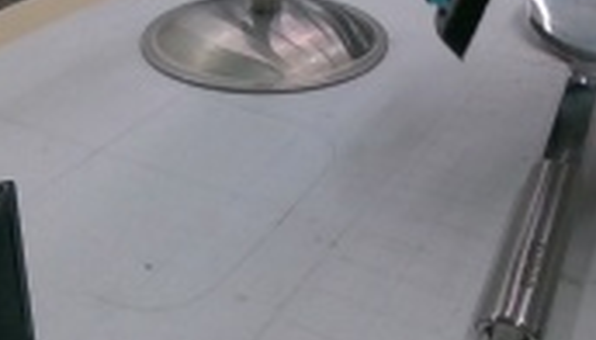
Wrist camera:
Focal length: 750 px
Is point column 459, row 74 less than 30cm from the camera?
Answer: no
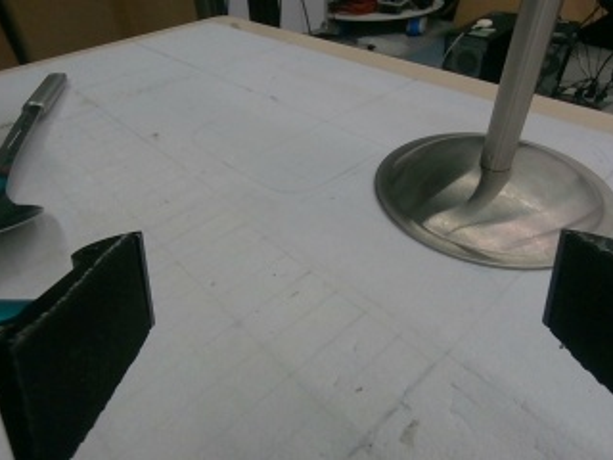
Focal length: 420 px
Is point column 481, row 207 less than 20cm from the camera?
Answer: no
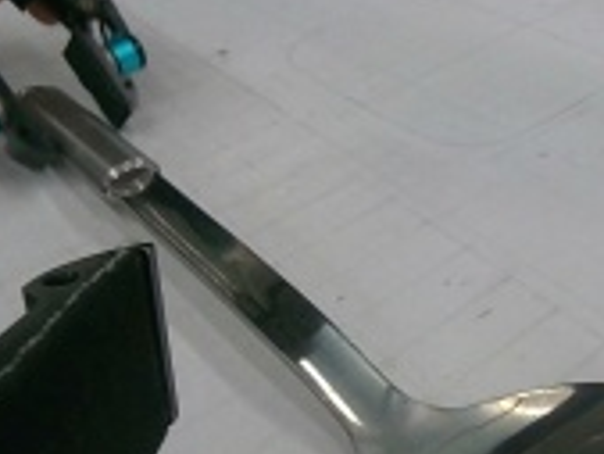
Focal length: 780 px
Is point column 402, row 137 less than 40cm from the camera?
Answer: yes
